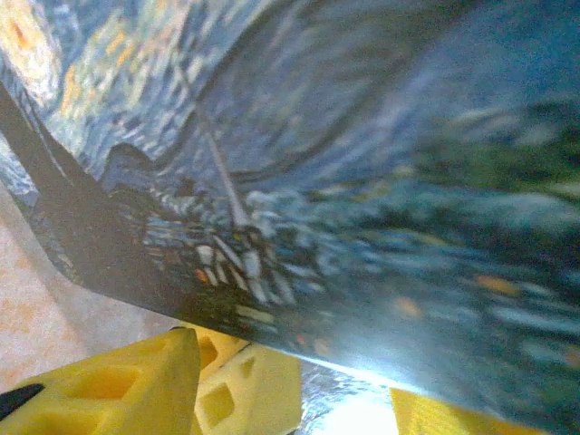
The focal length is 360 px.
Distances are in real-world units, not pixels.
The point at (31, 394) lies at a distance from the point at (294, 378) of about 8.3 cm.
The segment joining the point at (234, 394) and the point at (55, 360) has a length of 61.3 cm.
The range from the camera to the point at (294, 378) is 12.5 cm.
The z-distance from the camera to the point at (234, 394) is 11.2 cm.
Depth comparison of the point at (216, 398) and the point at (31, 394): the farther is the point at (216, 398).
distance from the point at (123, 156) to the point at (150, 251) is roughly 2.1 cm
